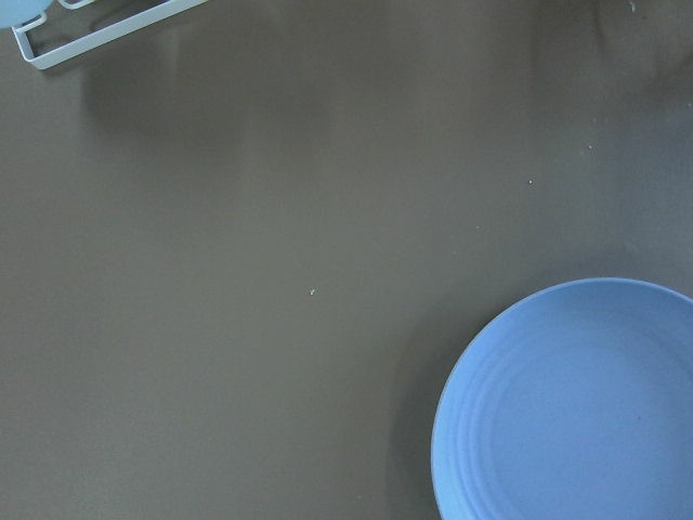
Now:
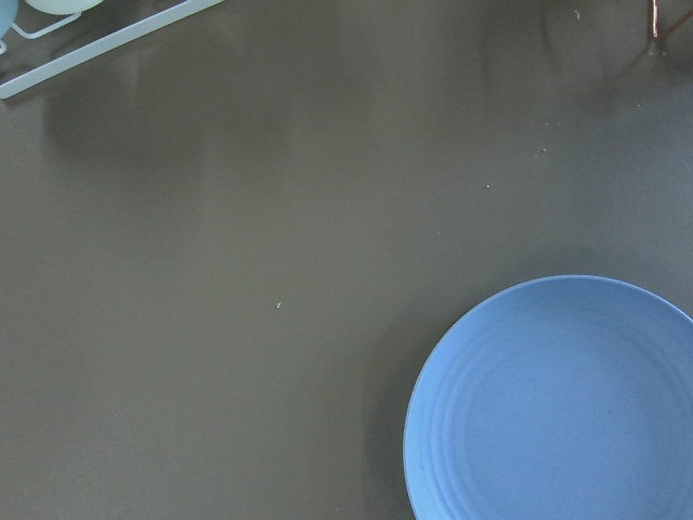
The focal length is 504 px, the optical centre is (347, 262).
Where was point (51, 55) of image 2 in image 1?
[91, 27]
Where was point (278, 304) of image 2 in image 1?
[312, 291]
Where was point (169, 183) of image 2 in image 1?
[206, 164]
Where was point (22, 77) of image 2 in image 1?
[61, 48]
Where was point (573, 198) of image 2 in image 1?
[616, 199]
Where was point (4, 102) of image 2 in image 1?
[43, 73]
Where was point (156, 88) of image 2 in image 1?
[196, 65]
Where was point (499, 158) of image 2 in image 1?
[543, 154]
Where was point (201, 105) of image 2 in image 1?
[241, 85]
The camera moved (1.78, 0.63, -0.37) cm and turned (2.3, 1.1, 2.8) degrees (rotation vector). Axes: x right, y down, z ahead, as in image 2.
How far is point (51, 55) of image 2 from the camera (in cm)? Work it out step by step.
Match in image 1: (91, 27)
Lens distortion: small
Corrected for the turn = (91, 27) rotated by (-2.3, -1.1, -2.8) degrees = (73, 62)
Shift in x = 73 − 51 = 22 px
Pixels from centre = 73 − 347 = -274 px
Depth = (focal length × move right − pixels from centre × move ahead) / shift = (504 × 1.78 − (-274) × (-0.37)) / 22 = (897.12 − 101.38) / 22 = 795.74 / 22 = 36.2 cm
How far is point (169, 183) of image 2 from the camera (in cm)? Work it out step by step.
Match in image 1: (206, 164)
Lens distortion: small
Corrected for the turn = (206, 164) rotated by (-2.3, -1.1, -2.8) degrees = (192, 192)
Shift in x = 192 − 169 = 23 px
Pixels from centre = 192 − 347 = -155 px
Depth = (focal length × move right − pixels from centre × move ahead) / shift = (504 × 1.78 − (-155) × (-0.37)) / 23 = (897.12 − 57.35) / 23 = 839.77 / 23 = 36.5 cm
